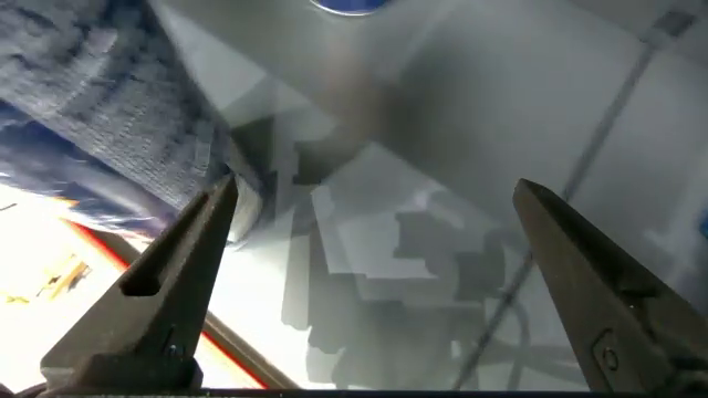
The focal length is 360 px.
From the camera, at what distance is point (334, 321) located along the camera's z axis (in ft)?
0.59

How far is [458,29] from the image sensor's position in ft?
0.81

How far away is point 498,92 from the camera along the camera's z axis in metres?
0.23

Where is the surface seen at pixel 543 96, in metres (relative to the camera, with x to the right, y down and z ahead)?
(0.123, -0.065, 0.232)

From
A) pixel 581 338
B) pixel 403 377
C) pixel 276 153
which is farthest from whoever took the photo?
pixel 276 153

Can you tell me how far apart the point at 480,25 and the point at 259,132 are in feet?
0.55

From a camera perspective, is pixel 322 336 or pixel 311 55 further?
pixel 311 55

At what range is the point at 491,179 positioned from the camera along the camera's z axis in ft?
0.69

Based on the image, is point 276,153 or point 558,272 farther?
point 276,153

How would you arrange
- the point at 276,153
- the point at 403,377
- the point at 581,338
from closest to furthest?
the point at 581,338
the point at 403,377
the point at 276,153

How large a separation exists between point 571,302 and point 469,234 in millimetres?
109

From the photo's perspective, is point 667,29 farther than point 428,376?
Yes

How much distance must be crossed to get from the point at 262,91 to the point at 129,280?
174mm

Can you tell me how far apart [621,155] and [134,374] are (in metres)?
0.26

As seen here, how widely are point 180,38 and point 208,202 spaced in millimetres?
196

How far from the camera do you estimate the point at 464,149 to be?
21.7 centimetres

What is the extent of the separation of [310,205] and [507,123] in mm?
131

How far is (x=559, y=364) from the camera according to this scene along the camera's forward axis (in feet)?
0.58

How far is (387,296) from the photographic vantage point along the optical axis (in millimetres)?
185

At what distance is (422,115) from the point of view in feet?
0.73

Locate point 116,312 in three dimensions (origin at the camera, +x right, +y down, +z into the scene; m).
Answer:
(-0.046, 0.022, 0.070)

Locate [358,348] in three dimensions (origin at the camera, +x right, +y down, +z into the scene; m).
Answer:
(0.003, 0.073, 0.175)

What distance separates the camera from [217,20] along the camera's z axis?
0.25 meters
